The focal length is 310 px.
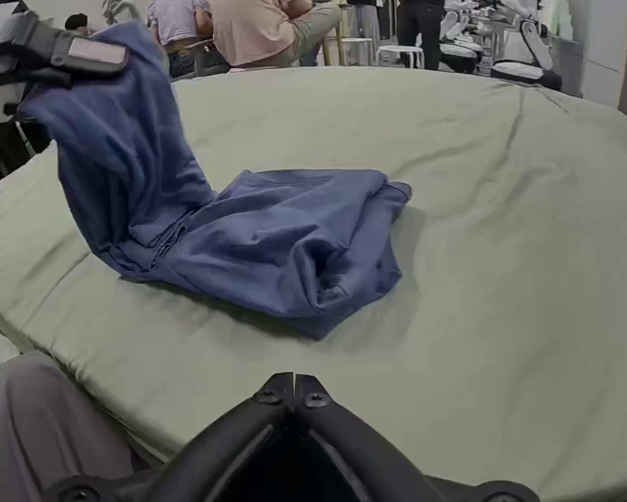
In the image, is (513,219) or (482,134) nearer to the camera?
(513,219)

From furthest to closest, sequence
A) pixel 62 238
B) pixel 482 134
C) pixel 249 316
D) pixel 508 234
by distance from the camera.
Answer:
pixel 482 134 → pixel 62 238 → pixel 508 234 → pixel 249 316

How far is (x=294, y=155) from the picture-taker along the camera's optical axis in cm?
39.9

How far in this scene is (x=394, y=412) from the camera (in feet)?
0.51

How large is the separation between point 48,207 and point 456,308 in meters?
0.60

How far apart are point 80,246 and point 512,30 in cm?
376.8

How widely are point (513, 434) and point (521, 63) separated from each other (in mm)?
3236

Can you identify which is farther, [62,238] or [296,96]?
[296,96]

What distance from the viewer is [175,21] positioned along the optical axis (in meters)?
1.38

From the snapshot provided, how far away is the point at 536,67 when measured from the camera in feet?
6.46

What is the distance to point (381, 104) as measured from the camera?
0.56 metres

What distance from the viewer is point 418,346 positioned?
18.5cm

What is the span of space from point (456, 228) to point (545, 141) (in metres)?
0.36

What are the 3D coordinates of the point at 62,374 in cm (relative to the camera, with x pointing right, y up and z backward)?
(-20.5, -10.5, -18.3)

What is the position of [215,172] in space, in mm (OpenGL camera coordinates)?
(-129, 103, -382)

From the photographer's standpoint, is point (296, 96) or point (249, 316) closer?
point (249, 316)

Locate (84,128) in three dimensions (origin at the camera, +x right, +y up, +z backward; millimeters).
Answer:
(-147, 79, -150)

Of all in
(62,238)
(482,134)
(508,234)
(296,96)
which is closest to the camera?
(508,234)

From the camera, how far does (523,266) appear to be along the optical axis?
0.732ft

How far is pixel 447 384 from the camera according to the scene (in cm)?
16.3

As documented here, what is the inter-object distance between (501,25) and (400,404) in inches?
154.78

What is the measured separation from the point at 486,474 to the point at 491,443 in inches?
0.73

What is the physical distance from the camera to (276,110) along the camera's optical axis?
0.58 metres
